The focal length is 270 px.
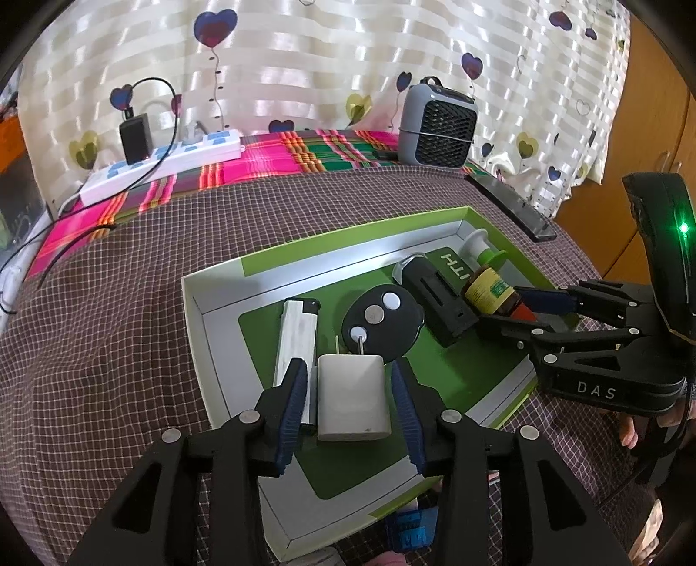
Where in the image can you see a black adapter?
(136,137)

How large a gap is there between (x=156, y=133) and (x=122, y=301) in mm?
345

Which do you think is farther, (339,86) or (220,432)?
(339,86)

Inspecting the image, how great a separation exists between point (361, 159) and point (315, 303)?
275mm

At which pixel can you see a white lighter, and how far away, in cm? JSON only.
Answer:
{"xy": [296, 335], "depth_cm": 14.3}

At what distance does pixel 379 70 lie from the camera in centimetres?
33.8

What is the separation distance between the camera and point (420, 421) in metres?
0.076

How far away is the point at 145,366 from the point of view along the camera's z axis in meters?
0.124

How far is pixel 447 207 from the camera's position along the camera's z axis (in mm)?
288

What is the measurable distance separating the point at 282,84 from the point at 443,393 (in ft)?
1.510

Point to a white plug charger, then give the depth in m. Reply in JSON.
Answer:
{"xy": [351, 401], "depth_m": 0.113}

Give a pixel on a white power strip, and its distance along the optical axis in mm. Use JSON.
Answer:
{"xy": [165, 161], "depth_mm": 261}

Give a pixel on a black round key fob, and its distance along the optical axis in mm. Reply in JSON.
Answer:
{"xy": [383, 322], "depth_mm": 143}

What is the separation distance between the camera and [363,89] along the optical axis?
369 millimetres

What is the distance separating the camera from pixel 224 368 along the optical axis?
0.440 feet

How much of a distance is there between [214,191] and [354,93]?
0.326 m

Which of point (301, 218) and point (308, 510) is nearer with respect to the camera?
point (308, 510)

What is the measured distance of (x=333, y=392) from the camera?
0.115 metres

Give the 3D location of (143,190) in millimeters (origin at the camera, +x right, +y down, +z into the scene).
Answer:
(-260, -135, 250)

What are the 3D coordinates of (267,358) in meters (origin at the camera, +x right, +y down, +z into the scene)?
(-0.044, 0.035, 0.143)

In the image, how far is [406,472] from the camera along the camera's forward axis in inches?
4.33

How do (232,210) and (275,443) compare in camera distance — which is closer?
(275,443)
